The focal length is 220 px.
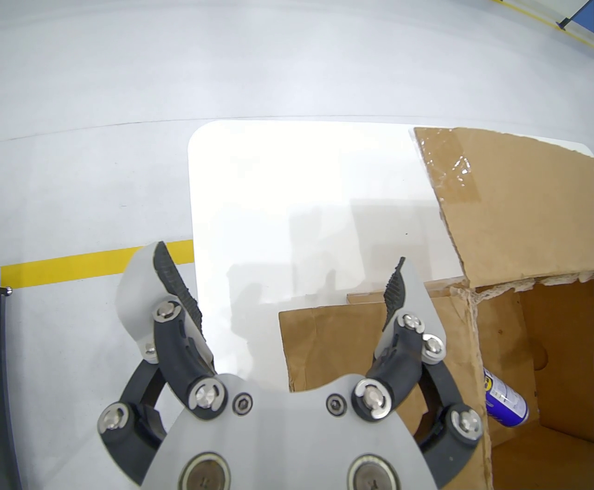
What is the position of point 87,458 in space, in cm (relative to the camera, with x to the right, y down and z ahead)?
(-68.0, 71.4, 65.9)

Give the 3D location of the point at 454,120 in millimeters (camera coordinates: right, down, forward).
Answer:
(1021, -787, 1292)

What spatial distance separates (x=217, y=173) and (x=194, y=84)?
111.4cm

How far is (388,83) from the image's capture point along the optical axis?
4.177 ft

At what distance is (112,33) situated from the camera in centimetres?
106.2

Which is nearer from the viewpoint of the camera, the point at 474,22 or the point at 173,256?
the point at 173,256

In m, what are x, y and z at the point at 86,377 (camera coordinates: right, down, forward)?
(-0.706, 0.448, 0.724)

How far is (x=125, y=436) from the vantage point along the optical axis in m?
0.060

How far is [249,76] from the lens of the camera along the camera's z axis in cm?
111.8

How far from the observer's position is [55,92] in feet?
3.043

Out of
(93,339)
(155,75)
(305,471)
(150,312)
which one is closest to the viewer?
(305,471)

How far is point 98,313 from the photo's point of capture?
78.2cm

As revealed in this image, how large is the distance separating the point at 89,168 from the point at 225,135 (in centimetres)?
96.2

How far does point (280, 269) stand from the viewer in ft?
0.883

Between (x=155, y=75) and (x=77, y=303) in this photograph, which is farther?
(x=155, y=75)

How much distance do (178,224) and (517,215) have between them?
0.973 metres

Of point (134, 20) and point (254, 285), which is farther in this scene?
point (134, 20)

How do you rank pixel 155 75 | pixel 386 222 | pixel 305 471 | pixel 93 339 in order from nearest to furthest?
pixel 305 471
pixel 386 222
pixel 93 339
pixel 155 75

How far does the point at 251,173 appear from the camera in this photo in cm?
29.2

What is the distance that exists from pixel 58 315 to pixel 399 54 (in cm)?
227.2

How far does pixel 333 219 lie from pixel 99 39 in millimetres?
1677

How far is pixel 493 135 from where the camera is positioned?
164mm

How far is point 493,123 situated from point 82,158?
2.318 meters
